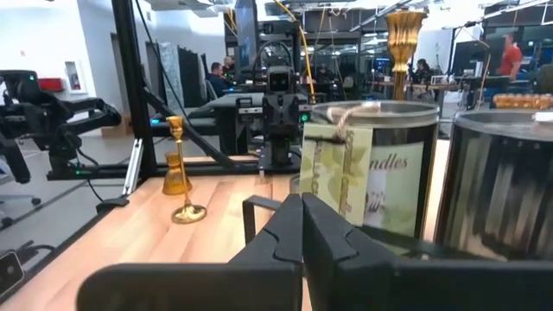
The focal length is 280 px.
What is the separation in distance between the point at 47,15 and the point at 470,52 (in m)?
6.641

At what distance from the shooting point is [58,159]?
76.3 centimetres

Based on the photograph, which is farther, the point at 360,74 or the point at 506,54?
the point at 360,74

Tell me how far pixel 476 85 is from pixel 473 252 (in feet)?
15.992

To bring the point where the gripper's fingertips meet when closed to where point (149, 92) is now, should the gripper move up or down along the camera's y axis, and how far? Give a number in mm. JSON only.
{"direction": "up", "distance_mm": 185}

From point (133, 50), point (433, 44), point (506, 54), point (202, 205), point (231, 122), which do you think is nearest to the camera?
point (202, 205)

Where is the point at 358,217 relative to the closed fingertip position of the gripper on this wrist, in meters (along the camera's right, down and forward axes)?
(0.032, 0.012, 0.032)

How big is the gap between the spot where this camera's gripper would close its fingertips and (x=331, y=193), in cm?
4.1

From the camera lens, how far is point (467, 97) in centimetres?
405.6

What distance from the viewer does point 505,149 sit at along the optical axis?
11.8 cm

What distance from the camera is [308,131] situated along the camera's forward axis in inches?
5.73

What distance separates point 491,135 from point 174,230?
19.18 inches

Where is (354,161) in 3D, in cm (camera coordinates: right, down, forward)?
(4.0, 0.2, 13.9)

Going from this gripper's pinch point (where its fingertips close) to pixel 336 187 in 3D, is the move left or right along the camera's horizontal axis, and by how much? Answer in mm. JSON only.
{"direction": "right", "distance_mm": 22}

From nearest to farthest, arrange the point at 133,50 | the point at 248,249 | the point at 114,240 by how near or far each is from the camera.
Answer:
the point at 248,249 < the point at 114,240 < the point at 133,50

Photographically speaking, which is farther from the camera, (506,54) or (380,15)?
(380,15)

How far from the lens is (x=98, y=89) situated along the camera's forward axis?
497.6cm

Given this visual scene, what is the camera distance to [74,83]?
4799 mm

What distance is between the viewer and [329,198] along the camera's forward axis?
0.147 meters

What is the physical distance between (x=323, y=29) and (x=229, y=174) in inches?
215.47

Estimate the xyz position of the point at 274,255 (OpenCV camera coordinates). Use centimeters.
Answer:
(0.0, 2.1, 6.1)

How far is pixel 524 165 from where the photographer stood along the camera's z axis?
0.115 metres

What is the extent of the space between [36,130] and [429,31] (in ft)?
18.540

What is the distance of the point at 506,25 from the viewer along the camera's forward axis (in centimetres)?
431.1

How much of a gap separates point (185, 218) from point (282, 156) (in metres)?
0.319

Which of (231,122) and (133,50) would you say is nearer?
(133,50)

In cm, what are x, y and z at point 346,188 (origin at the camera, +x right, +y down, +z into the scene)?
(3.6, 1.6, 14.2)
